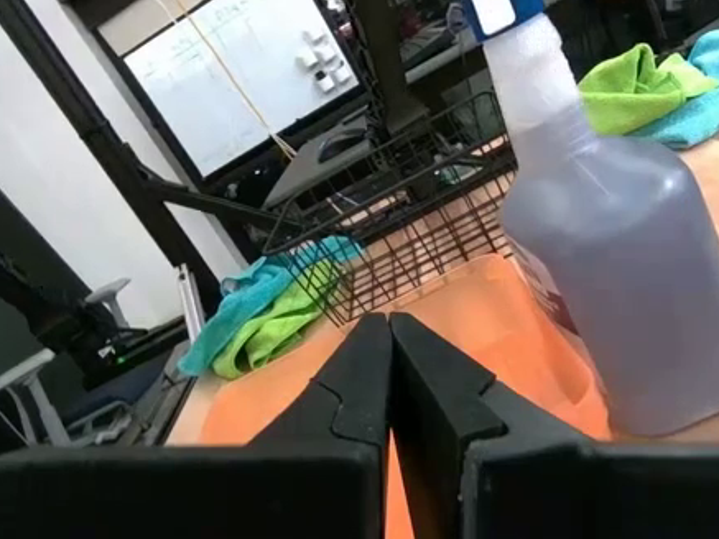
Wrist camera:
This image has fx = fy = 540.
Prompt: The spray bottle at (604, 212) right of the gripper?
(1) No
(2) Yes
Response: (2)

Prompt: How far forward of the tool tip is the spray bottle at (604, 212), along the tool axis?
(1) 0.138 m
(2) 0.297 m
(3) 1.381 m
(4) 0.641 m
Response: (1)

